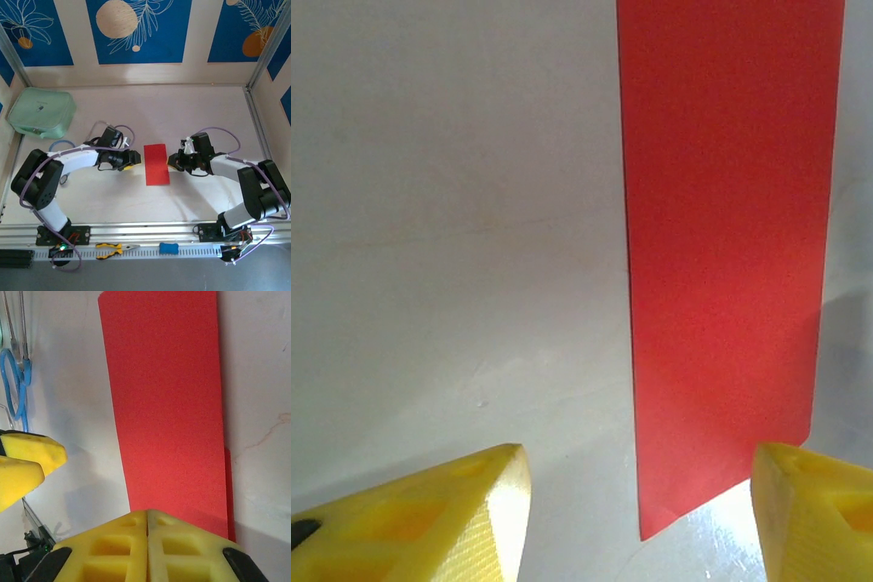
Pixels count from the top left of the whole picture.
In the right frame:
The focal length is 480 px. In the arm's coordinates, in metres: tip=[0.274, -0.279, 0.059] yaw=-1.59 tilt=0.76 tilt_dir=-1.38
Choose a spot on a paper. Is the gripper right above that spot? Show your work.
Paper: pixel (730, 242)
Spot straight below the gripper: (530, 390)
Offset right in the image ≈ 0.078 m
Offset up in the image ≈ 0.028 m
Image right, in the arm's axes = (cos(yaw), sin(yaw)) = (cos(-1.59), sin(-1.59)) = (-0.019, -1.000)
Image up, in the arm's axes = (-sin(yaw), cos(yaw)) = (1.000, -0.019)
Move = offset right · image right + offset up · image up = 0.078 · (-0.019, -1.000) + 0.028 · (1.000, -0.019) = (0.027, -0.079) m
Goal = tip + move = (0.274, -0.279) + (0.027, -0.079) = (0.301, -0.358) m
Distance to move = √(0.027² + (-0.079)²) = 0.083 m
Lined up (within 0.02 m)? 0.083 ≥ 0.02, so no
